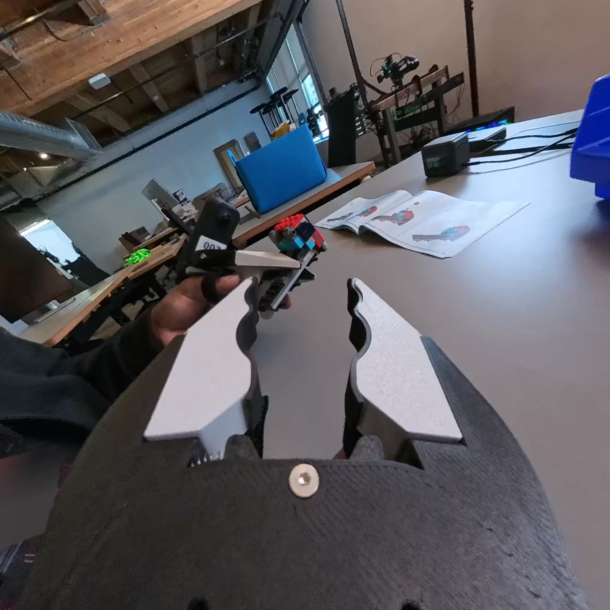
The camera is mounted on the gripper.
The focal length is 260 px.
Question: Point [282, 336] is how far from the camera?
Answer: 305 mm.

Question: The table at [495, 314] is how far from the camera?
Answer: 204 mm.

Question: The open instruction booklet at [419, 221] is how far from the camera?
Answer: 378 mm.

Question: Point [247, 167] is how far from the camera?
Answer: 1199 mm.

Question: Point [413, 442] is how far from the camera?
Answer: 62 mm.

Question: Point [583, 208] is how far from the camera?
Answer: 257 mm.

